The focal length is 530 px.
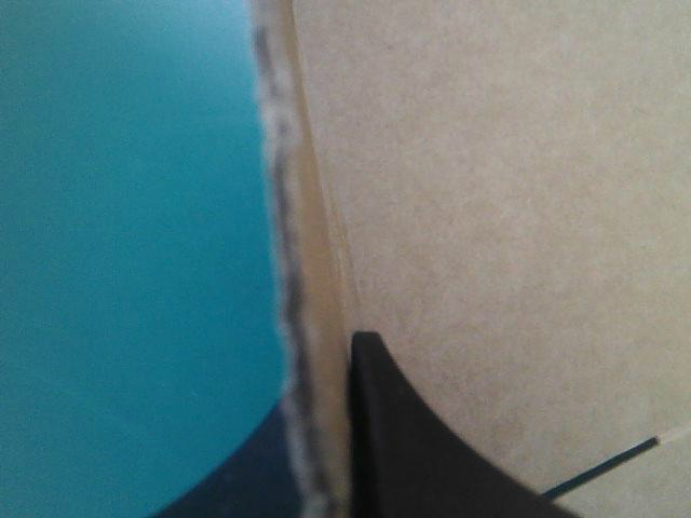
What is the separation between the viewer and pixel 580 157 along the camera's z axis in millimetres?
233

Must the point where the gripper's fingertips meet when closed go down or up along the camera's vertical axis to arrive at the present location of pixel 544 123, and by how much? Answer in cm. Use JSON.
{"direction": "up", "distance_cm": 7.9}

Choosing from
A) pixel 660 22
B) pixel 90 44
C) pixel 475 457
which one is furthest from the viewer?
pixel 90 44

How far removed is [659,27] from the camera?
0.712 feet

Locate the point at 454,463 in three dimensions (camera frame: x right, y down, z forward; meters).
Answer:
(0.014, 0.030, 0.069)

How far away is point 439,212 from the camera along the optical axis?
25.6cm

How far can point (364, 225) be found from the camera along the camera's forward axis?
0.27 metres

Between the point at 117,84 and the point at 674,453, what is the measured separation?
1.100 feet

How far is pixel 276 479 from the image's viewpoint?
6.6cm

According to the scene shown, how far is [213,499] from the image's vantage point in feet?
0.20

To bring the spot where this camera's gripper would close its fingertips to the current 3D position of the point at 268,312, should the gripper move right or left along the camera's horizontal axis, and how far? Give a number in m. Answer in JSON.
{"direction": "left", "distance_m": 0.042}

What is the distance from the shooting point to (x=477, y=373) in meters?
0.26

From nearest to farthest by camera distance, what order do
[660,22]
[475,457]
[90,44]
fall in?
[475,457], [660,22], [90,44]

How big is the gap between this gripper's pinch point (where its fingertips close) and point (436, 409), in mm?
167

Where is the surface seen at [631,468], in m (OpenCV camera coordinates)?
(0.131, 0.108, 0.245)

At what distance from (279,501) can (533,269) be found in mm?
208

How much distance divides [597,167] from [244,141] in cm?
17.1

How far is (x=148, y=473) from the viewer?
1.099 ft

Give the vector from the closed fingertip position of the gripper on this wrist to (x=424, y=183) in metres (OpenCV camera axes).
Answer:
(0.039, -0.055, 0.137)

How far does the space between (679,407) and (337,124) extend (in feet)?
0.66

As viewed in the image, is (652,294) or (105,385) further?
(105,385)

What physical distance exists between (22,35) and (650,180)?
1.139 feet

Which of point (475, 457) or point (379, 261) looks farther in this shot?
point (379, 261)

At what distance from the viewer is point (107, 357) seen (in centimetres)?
33.3

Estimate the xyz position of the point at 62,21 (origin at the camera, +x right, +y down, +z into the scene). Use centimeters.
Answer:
(-16.1, -12.2, 31.2)

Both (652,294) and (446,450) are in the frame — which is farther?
(652,294)

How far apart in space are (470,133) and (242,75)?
121 millimetres
